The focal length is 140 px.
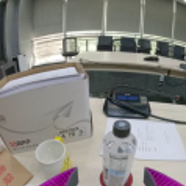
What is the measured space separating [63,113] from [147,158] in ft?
0.958

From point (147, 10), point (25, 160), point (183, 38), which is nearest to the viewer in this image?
point (25, 160)

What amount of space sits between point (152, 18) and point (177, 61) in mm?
3466

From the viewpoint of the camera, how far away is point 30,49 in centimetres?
452.2

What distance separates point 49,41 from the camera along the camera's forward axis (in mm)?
4798

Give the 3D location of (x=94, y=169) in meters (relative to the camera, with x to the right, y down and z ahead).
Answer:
(-0.001, 0.214, 0.344)

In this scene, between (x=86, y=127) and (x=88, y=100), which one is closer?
(x=88, y=100)

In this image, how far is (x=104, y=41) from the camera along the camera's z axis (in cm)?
430.3

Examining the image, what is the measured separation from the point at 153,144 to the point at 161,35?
547.4 cm

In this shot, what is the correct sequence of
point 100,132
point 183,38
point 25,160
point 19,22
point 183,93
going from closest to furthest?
1. point 25,160
2. point 100,132
3. point 183,93
4. point 19,22
5. point 183,38

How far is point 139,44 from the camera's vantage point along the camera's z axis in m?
4.465

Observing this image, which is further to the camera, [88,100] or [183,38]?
[183,38]

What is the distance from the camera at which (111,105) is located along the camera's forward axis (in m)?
0.612

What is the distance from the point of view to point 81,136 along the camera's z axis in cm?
45.2

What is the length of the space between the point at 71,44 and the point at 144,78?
3365 millimetres

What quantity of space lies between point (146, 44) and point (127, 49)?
780mm

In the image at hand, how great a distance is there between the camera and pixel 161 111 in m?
0.601

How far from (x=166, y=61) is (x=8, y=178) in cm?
217.5

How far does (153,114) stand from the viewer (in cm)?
54.0

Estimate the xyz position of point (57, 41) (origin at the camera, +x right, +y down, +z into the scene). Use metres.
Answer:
(-1.393, -1.992, 4.808)

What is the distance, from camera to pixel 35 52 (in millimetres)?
4938

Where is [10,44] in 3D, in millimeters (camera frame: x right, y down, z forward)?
(-2760, -1725, 3636)

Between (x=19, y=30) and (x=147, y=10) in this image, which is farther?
(x=147, y=10)
